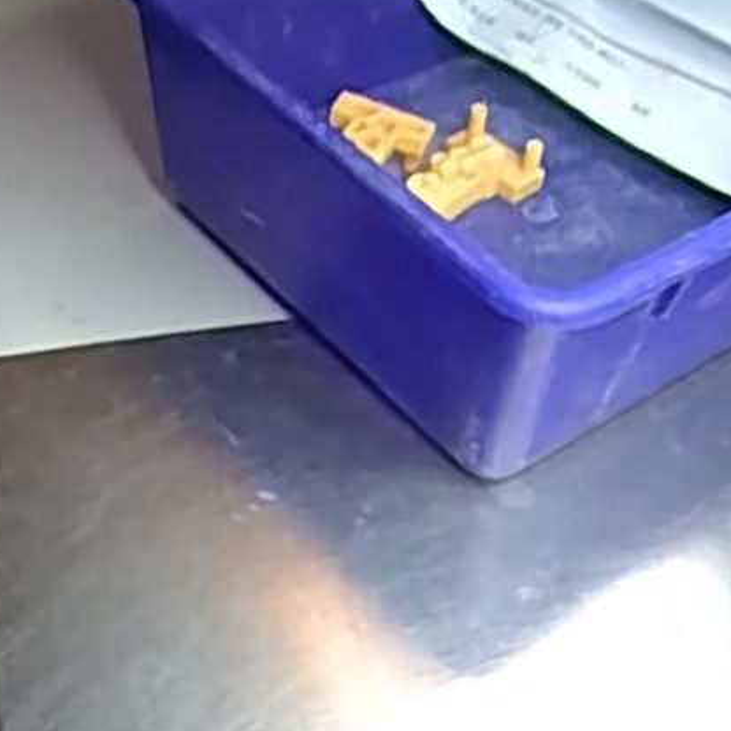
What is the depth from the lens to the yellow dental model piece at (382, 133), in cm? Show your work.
Opposite edges: (329, 112), (429, 149)
Actual span across the line of sight ≈ 2.9 cm
Span in pixels = sqrt((429 - 329)^2 + (149 - 112)^2) = 107 px
Focal length ≈ 1280 px
Depth = focal length * actual span / span in pixels = 1280 * 2.9 / 107 = 34.7 cm
